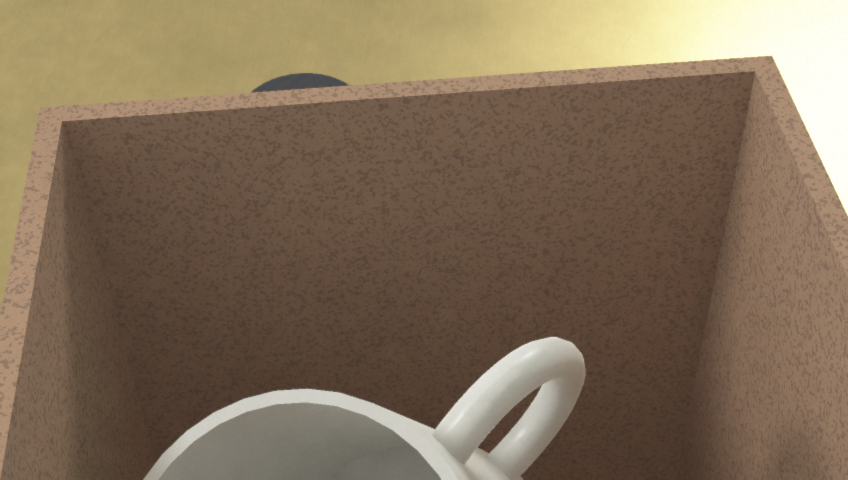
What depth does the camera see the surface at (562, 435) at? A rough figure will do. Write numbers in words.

four hundred sixty-two millimetres

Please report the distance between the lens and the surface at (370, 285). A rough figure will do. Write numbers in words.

four hundred millimetres

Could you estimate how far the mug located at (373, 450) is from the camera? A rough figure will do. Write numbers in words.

three hundred seventy-four millimetres

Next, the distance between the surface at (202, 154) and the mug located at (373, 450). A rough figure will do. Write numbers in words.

ninety-seven millimetres

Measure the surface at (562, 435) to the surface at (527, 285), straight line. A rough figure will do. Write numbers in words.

eighty millimetres

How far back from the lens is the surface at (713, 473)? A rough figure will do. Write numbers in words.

four hundred thirty-three millimetres

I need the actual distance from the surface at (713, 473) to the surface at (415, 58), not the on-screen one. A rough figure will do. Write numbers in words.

three hundred sixty-one millimetres

